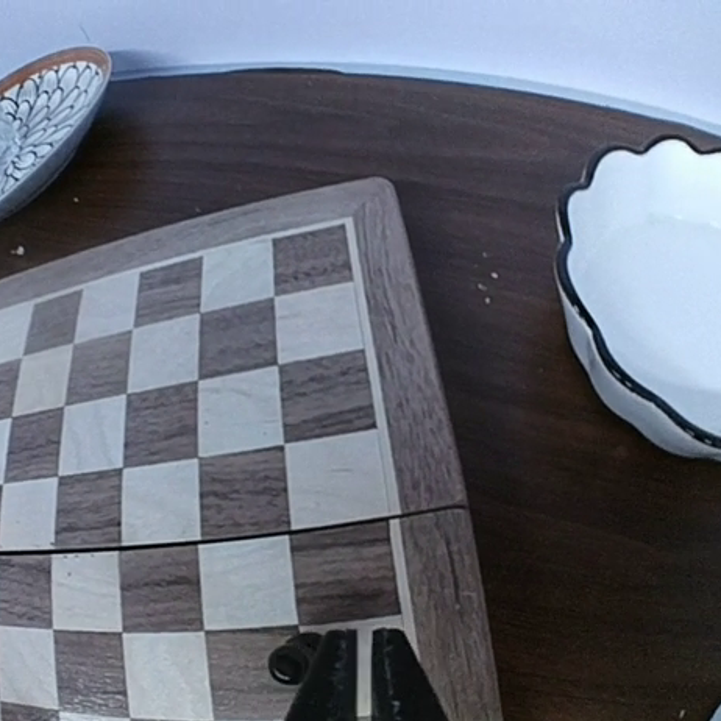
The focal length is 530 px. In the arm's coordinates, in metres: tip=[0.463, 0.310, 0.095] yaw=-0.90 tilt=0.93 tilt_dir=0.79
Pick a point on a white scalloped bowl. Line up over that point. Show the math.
White scalloped bowl: pixel (703, 272)
Going straight down, the gripper lands at: (393, 649)
Gap right in the picture: about 0.139 m
Gap up in the picture: about 0.132 m
Picture right, in the arm's axes = (cos(yaw), sin(yaw)) = (cos(-0.90), sin(-0.90)) = (0.622, -0.783)
Picture up, in the arm's axes = (-sin(yaw), cos(yaw)) = (0.783, 0.622)
Move = gap right * picture right + gap up * picture up = 0.139 * (0.622, -0.783) + 0.132 * (0.783, 0.622) = (0.190, -0.027) m
Target = tip + move = (0.463, 0.310) + (0.190, -0.027) = (0.653, 0.283) m
Distance to move = sqrt(0.190^2 + (-0.027)^2) = 0.192 m
Lined up already (within 0.02 m)? 0.192 >= 0.02, so no
